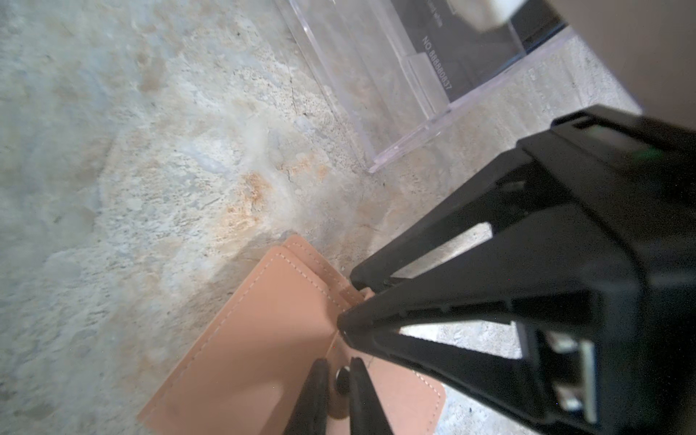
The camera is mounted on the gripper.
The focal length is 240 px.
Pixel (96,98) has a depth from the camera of 91 mm.
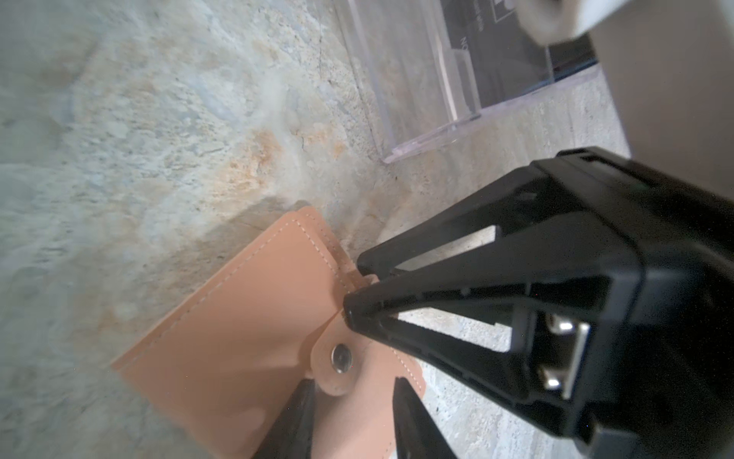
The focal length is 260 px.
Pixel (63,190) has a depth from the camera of 74 mm.
